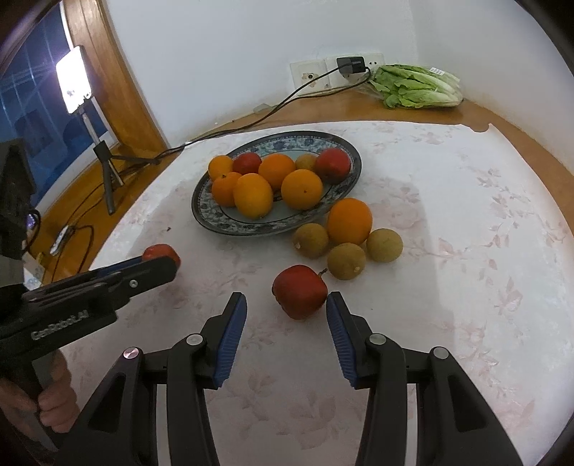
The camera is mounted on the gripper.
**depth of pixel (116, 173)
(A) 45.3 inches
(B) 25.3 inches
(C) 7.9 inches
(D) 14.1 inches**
D

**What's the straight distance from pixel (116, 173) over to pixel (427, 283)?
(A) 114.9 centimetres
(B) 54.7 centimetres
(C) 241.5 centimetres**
B

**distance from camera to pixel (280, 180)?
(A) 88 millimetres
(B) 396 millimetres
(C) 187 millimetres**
C

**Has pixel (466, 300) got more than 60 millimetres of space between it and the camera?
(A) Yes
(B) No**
A

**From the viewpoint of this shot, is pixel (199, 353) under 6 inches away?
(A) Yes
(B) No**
A

